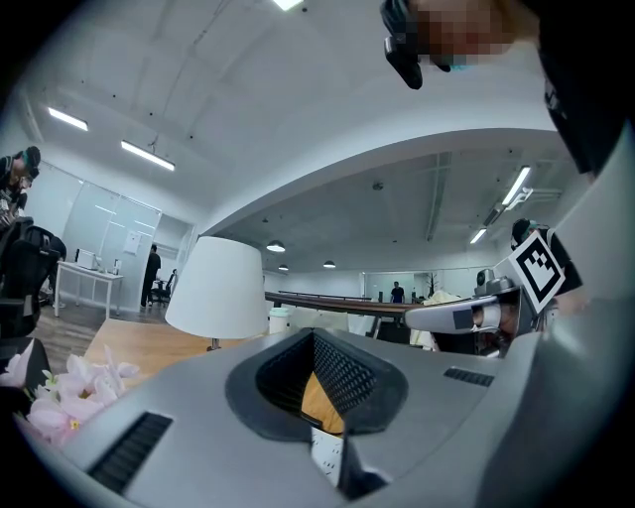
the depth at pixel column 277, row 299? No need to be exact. Approximately 1206 millimeters
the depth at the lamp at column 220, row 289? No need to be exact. Approximately 213 millimeters
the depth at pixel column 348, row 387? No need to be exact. Approximately 65 millimeters
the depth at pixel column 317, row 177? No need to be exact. Approximately 1389 millimeters
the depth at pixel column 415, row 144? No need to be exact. Approximately 872 millimeters
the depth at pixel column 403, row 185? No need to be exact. Approximately 2648 millimeters
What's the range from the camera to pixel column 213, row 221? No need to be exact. Approximately 2776 millimeters
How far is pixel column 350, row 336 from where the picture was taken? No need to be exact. Approximately 86 millimeters
